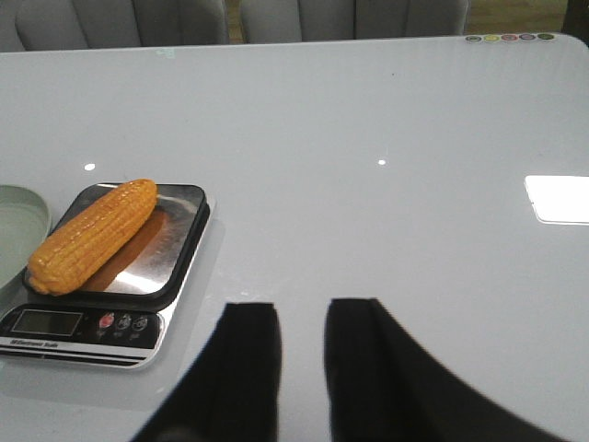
1. What depth does the camera see point (102, 403) at?
348 mm
2. What depth does the camera see point (436, 295) at?
395 mm
3. What depth does the camera see point (261, 89) at?
702 mm
4. What depth does the camera see point (377, 270) at?
420 mm
5. What depth does the camera see point (379, 311) at?
105 mm
6. What depth does the camera see point (457, 114) at?
602 mm
7. Distance of point (367, 153) from the lens?
557 mm
8. Point (436, 295) and point (102, 403): distance?
283 mm
